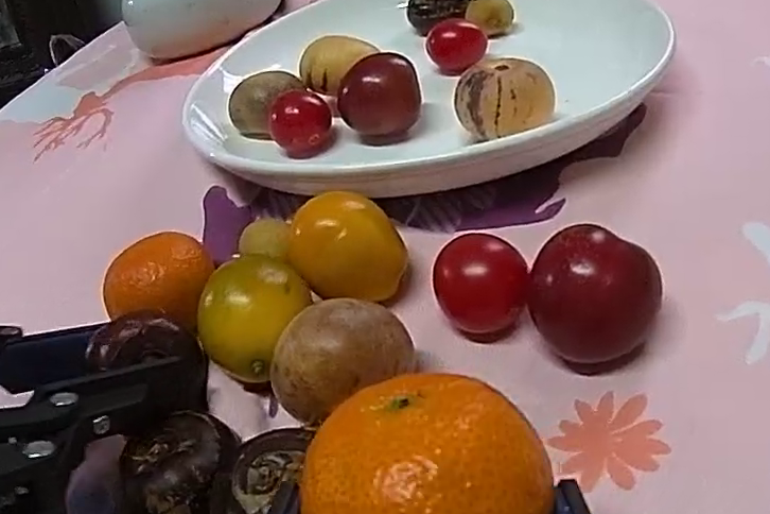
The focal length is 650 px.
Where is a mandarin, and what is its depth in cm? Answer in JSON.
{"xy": [426, 485], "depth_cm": 9.9}
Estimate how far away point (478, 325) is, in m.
0.203
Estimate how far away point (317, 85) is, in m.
0.304
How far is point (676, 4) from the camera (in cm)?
36.1
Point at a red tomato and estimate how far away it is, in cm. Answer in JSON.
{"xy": [479, 279], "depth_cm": 19.9}
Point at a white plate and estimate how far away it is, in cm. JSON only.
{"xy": [602, 39], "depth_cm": 32.6}
